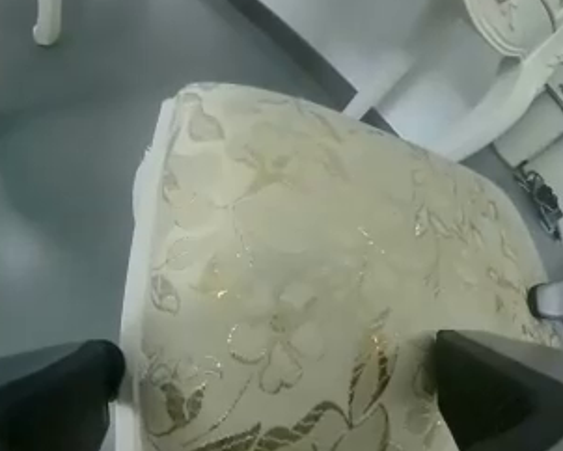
### Where along the depth axis is the spot at pixel (68,54), counting from the camera?
About 57.4 cm

### Looking at this photo, what's the depth of the spot at pixel (54,299)?
About 38.2 cm

### The spot at pixel (120,118) is how far from the camera?
About 57.8 cm

